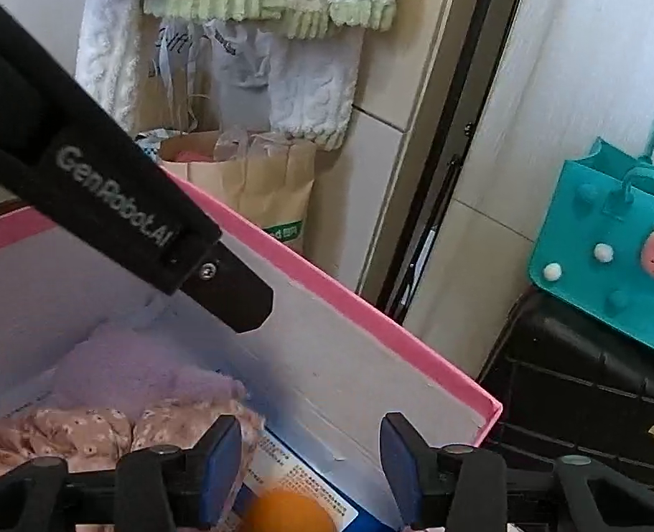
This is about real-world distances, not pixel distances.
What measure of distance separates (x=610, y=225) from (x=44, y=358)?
64.5 cm

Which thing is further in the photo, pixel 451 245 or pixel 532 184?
pixel 451 245

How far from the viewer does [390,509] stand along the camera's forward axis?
23.4cm

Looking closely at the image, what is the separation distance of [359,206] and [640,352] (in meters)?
0.719

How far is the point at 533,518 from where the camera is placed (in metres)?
0.083

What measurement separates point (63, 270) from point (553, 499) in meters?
0.239

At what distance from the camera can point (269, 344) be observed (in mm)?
253

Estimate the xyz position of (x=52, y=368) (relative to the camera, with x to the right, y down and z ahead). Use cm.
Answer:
(-15.4, 5.6, 26.9)

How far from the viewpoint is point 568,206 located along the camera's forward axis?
2.128 ft

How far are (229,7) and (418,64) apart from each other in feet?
1.378

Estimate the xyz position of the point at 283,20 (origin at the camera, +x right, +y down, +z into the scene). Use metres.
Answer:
(-0.070, -0.413, 0.831)

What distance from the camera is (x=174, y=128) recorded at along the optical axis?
1340 mm

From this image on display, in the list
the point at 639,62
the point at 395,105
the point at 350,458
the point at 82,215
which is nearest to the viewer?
the point at 82,215

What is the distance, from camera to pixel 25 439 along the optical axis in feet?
0.542

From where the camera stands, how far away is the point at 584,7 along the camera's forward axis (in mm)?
689

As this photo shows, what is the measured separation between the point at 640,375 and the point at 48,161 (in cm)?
74.9

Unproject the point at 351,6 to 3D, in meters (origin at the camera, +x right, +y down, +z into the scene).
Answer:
(0.045, -0.453, 0.858)

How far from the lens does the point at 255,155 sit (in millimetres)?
994

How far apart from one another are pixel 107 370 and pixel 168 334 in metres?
0.071

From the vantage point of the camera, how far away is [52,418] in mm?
176

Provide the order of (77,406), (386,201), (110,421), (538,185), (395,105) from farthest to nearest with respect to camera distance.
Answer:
(386,201)
(395,105)
(538,185)
(77,406)
(110,421)

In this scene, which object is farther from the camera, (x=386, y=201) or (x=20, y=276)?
(x=386, y=201)
